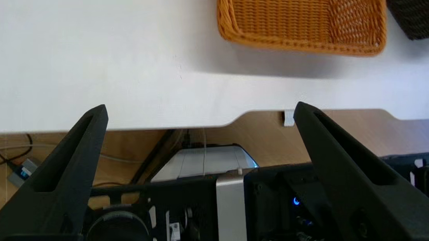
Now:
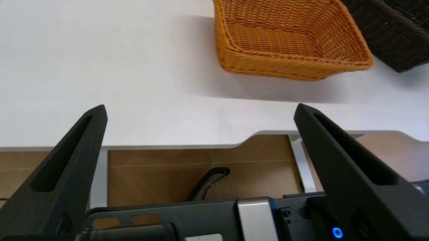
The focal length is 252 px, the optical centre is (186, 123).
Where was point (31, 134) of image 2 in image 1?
[13, 117]
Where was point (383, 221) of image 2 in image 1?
on the gripper
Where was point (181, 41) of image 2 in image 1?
out of view
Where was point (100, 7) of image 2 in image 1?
out of view
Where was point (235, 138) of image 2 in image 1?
[224, 117]
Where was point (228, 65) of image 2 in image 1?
[228, 35]
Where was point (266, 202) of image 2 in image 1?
[241, 180]
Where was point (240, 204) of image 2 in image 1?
[218, 183]
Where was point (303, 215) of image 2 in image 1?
[272, 187]
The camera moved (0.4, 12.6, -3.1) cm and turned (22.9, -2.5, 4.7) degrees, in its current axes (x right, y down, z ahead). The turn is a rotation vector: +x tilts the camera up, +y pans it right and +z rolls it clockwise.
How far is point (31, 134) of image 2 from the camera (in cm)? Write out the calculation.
Same point in image 1: (13, 117)
Lens distortion: small
Without the rotation = (13, 117) rotated by (-22.9, 2.5, -4.7) degrees = (19, 236)
Shift in y = 236 - 134 = 102 px
Pixels from centre = 236 - 123 = 113 px
Depth = (focal length * move down - pixels from centre * move ahead) / shift = (252 * 12.6 - 113 * (-3.1)) / 102 = (3175.2 - (-350.3)) / 102 = 3525.5 / 102 = 34.6 cm
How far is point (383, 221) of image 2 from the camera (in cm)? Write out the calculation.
Same point in image 1: it moves with the camera, so can't triangulate
Depth by eye ≈ 6.8 cm
